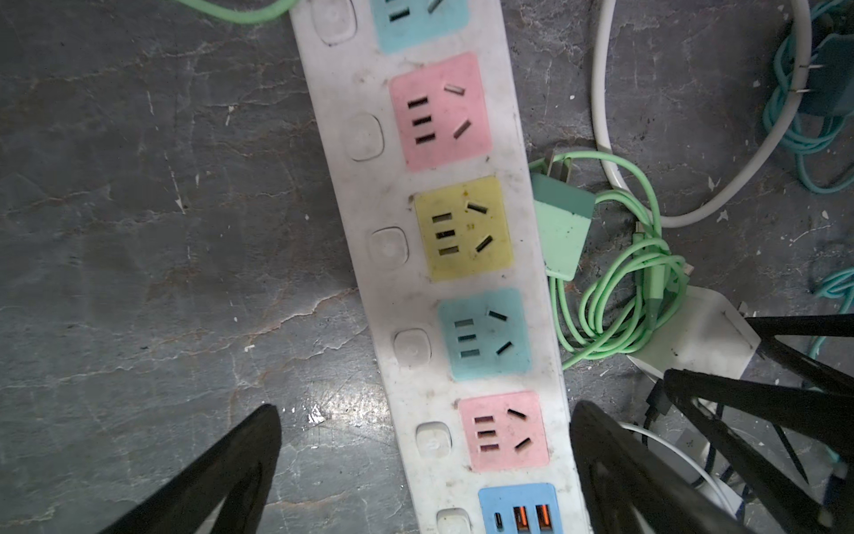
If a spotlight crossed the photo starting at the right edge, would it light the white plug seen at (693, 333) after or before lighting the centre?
before
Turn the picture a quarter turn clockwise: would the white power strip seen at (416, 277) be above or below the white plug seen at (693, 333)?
above
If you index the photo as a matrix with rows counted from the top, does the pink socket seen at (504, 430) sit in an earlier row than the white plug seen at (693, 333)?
no
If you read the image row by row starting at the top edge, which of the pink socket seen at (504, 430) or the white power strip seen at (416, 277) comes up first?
the white power strip
